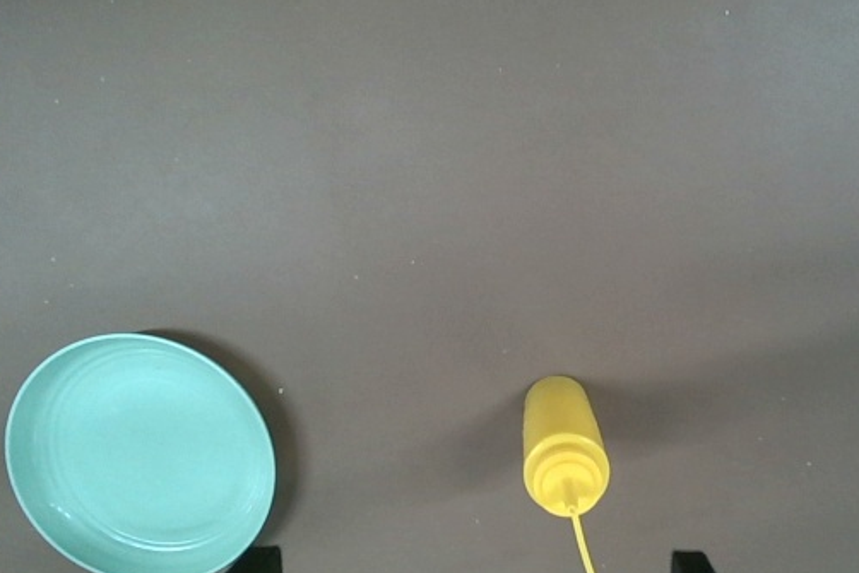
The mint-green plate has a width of 199 millimeters.
